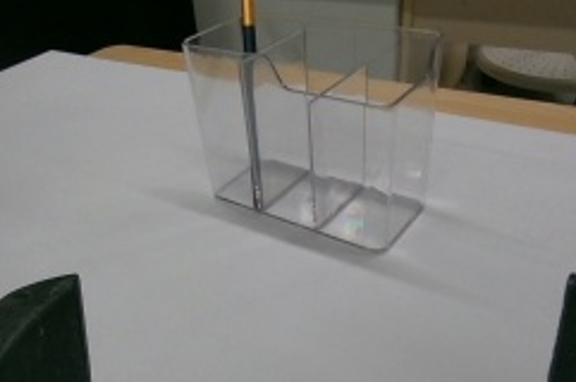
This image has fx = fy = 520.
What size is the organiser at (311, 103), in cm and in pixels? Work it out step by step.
True size: about 13.2 cm
Opposite edges: (199, 121), (428, 142)
Size in the image = sqrt((428 - 199)^2 + (142 - 121)^2) = 230 px
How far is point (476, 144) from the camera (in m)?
0.366
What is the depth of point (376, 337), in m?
0.239
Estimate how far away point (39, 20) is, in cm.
126.8
